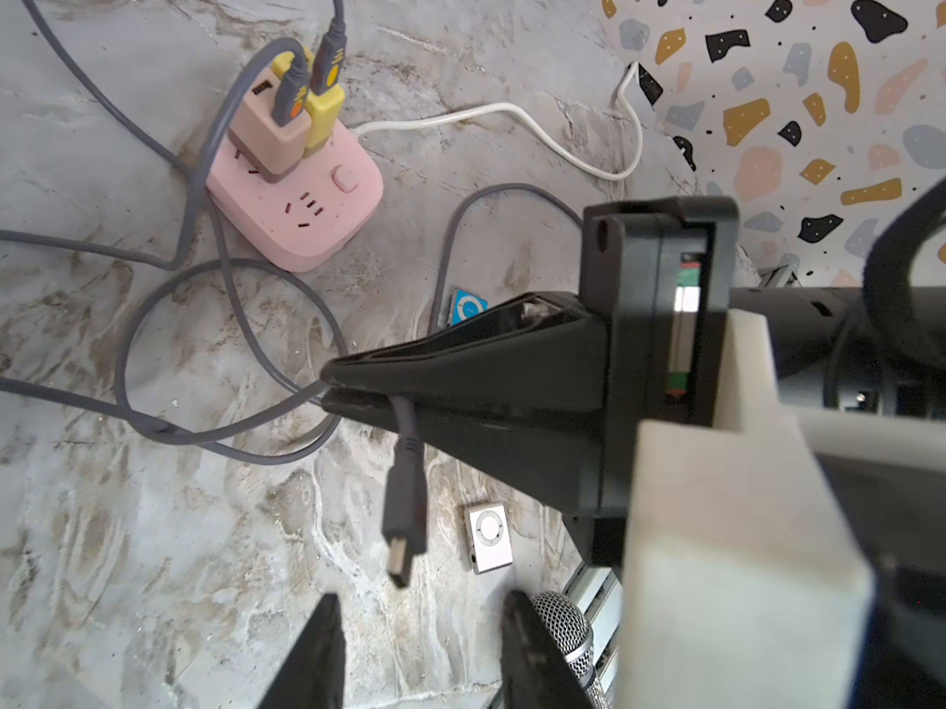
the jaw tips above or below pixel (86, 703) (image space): Above.
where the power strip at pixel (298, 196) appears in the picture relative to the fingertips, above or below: Above.
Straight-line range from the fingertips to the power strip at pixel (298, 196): 10 inches.
